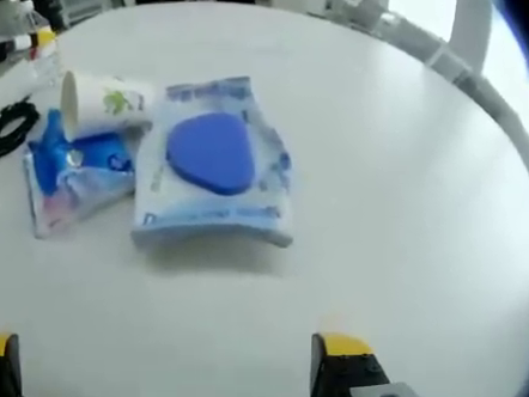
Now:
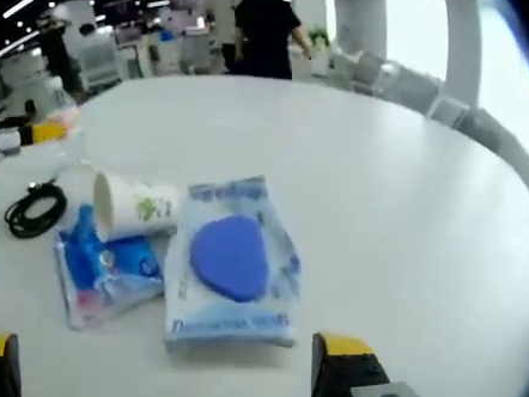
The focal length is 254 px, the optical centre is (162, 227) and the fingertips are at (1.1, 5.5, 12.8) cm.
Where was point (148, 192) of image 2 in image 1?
[119, 85]
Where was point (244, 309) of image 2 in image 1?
[227, 201]
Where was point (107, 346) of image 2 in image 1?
[74, 252]
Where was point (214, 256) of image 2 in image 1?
[193, 150]
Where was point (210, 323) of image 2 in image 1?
[187, 215]
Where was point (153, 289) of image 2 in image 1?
[124, 186]
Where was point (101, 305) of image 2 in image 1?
[67, 207]
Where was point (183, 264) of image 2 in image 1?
[158, 158]
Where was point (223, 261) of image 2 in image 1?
[203, 154]
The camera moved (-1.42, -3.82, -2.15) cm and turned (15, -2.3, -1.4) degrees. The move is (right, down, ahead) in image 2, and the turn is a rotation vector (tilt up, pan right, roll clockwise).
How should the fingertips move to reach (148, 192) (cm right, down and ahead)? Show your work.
In image 1: (119, 85)
Lens distortion: too large to triangulate
Depth by eye: about 25.3 cm
Right of the camera = (x - centre x) * depth / focal length = (148 - 162) * 25.3 / 254 = -1.4 cm
Down from the camera = (y - centre y) * depth / focal length = (192 - 227) * 25.3 / 254 = -3.5 cm
From the fingertips = (right, down, depth) - fingertips = (-1.4, -3.5, 25.3) - (1.1, 5.5, 12.8) = (-2.5, -9.0, 12.5) cm
Would the fingertips close on that exact spot? no
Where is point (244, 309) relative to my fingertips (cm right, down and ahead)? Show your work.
In image 1: (227, 201)
Lens distortion: too large to triangulate
Depth by eye: about 19.2 cm
Right of the camera: about 6.7 cm
Down from the camera: about 6.6 cm
From the fingertips = (right, down, depth) - fingertips = (6.7, 6.6, 19.2) - (1.1, 5.5, 12.8) = (5.6, 1.1, 6.4) cm
Would the fingertips close on that exact spot? no
